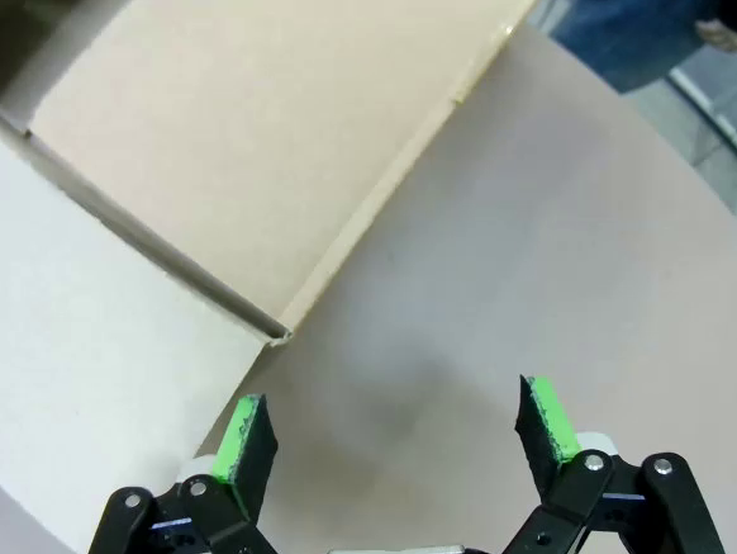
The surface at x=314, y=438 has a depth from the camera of 23.4 centimeters.
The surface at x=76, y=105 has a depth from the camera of 13.7 centimeters.
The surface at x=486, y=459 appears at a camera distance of 24.2 centimeters.
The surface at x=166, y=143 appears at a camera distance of 13.9 centimeters.
